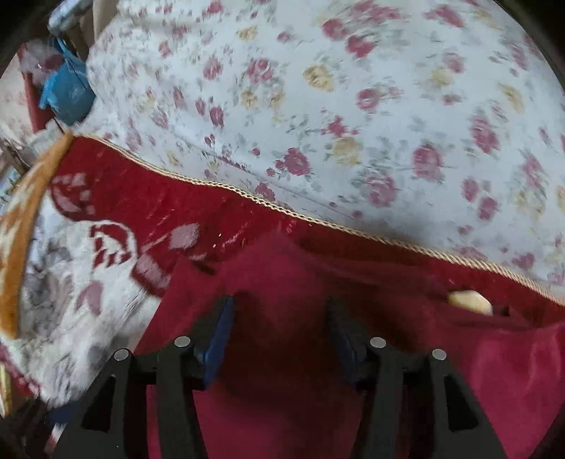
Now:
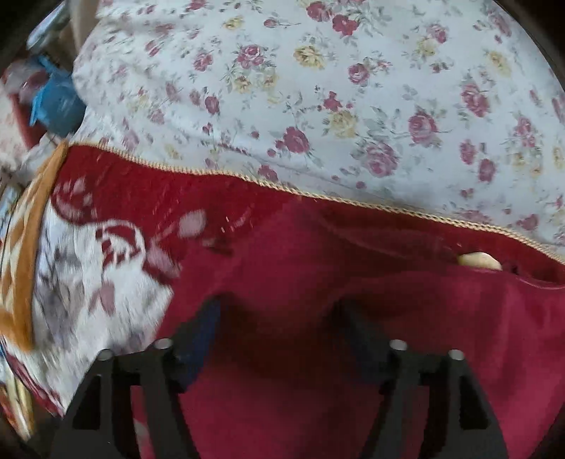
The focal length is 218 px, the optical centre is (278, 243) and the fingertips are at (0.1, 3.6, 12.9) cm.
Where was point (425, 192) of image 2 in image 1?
[422, 226]
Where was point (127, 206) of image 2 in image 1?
[123, 207]
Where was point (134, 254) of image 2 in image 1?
[125, 258]
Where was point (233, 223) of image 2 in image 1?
[225, 241]
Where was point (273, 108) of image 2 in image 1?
[277, 127]
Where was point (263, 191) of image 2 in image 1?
[259, 210]
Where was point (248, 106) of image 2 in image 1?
[251, 122]
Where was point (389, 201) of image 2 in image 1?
[385, 232]
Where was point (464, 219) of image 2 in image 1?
[459, 255]
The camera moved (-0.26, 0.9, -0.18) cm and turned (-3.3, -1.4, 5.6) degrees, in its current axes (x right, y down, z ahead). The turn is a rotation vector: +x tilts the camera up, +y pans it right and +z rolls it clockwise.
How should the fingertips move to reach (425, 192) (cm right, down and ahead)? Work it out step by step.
Match in image 1: (422, 226)
Lens distortion: too large to triangulate
Depth ≈ 15.5 cm
Right of the camera ≈ 12.9 cm
Down from the camera ≈ -4.5 cm
From the fingertips = (right, down, depth) - fingertips = (12.9, -4.5, 15.5) - (0.1, 3.6, 12.9) = (12.8, -8.1, 2.6) cm
Would the fingertips close on that exact spot? no
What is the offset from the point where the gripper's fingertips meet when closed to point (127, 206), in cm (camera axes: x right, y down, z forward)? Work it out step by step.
Match in image 1: (123, 207)
Lens distortion: too large to triangulate
Depth ≈ 25.2 cm
Right of the camera ≈ -21.5 cm
Down from the camera ≈ -5.3 cm
From the fingertips = (right, down, depth) - fingertips = (-21.5, -5.3, 25.2) - (0.1, 3.6, 12.9) = (-21.6, -8.9, 12.3) cm
Would the fingertips close on that exact spot? no
